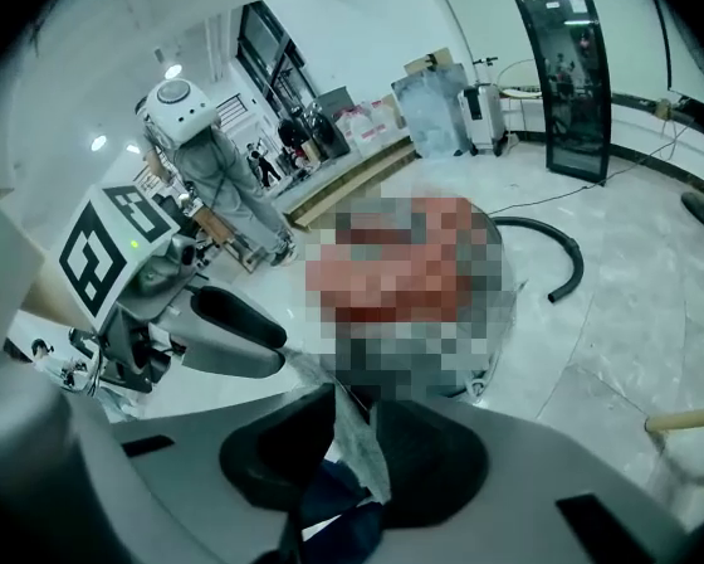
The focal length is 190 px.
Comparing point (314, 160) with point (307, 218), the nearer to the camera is point (307, 218).
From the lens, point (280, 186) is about 2.55 m away.
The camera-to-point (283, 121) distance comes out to 4.26 m.
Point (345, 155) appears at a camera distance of 2.50 m.
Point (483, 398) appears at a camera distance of 0.38 m.
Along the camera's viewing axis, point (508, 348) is 0.43 m out.
